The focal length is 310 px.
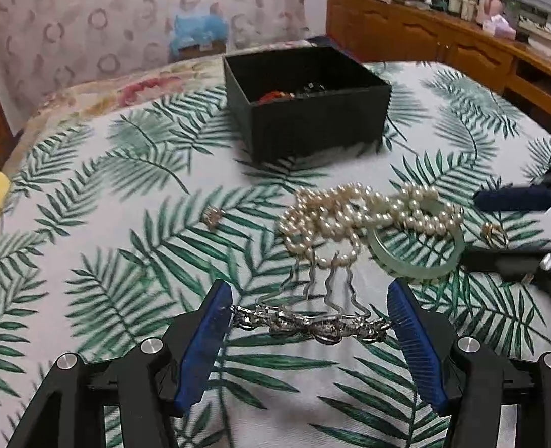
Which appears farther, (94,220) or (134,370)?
(94,220)

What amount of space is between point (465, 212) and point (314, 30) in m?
2.33

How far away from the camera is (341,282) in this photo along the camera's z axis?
181 mm

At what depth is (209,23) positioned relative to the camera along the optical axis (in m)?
1.69

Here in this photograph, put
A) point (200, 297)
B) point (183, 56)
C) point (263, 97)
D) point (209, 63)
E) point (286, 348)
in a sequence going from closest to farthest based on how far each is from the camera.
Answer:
point (286, 348) → point (200, 297) → point (263, 97) → point (209, 63) → point (183, 56)

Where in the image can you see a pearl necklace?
(362,211)

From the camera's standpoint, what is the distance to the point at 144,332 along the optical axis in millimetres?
163

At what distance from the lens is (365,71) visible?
10.43 inches

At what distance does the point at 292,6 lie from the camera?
180.6cm

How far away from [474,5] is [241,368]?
192.3 cm

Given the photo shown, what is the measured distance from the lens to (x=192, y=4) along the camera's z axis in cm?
161.2

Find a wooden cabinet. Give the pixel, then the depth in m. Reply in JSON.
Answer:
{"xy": [437, 40], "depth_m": 1.204}

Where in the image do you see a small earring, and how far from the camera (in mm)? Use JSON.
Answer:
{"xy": [212, 217], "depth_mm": 218}

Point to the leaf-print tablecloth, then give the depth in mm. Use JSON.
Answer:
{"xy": [110, 292], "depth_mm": 181}

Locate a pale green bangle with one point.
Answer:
(417, 271)

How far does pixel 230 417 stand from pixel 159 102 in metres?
0.35

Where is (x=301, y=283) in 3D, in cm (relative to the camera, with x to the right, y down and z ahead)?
(1.5, 3.6, 18.2)

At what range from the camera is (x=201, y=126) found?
30.6 centimetres

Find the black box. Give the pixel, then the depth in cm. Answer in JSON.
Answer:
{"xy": [312, 115], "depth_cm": 23.6}

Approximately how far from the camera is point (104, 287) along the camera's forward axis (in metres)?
0.18

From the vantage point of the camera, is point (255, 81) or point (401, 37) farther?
point (401, 37)

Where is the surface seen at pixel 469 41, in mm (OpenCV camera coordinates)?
(878, -844, 1043)

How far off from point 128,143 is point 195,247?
16.8 cm
